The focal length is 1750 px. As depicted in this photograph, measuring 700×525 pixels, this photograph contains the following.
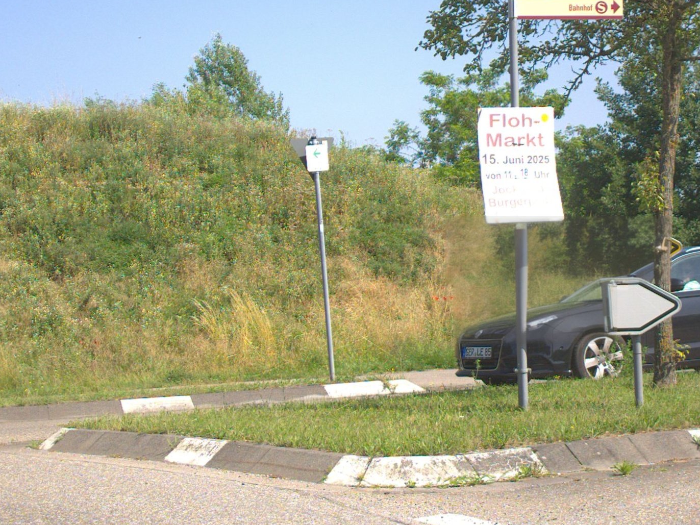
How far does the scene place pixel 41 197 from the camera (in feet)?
93.0

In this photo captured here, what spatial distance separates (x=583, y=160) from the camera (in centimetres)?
4476

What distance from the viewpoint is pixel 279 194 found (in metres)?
29.9

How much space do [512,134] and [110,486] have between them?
1679 inches

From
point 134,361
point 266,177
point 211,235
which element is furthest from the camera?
point 266,177

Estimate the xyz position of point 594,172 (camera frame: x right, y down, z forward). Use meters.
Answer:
(6.18, -2.27, 44.15)

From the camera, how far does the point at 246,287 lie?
1076 inches

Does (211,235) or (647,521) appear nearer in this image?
(647,521)

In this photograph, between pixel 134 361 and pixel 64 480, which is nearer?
pixel 64 480

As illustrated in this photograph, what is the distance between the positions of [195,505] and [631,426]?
3580 millimetres

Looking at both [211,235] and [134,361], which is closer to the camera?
[134,361]

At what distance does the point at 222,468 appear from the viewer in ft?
37.7

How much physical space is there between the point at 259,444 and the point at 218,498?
172cm

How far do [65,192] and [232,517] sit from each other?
2035 cm

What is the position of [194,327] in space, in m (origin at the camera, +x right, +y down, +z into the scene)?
(-2.30, 0.96, 25.80)

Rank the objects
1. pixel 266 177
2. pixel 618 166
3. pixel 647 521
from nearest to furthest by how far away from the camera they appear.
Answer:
pixel 647 521 → pixel 266 177 → pixel 618 166

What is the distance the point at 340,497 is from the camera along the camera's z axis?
995 centimetres

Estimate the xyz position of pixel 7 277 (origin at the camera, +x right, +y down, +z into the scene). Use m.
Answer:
(-5.25, 0.22, 26.75)

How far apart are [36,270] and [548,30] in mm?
14278

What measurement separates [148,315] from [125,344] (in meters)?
0.79

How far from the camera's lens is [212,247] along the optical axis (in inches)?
1097

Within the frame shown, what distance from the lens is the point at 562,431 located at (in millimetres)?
11307

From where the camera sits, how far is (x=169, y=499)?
993 centimetres
